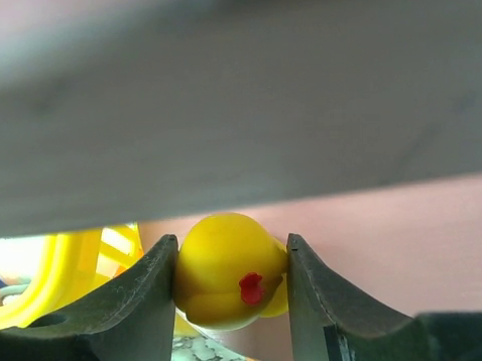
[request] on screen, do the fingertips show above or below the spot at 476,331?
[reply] Above.
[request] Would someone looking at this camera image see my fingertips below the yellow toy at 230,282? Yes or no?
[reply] No.
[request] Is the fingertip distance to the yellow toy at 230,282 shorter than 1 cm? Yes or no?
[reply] No.
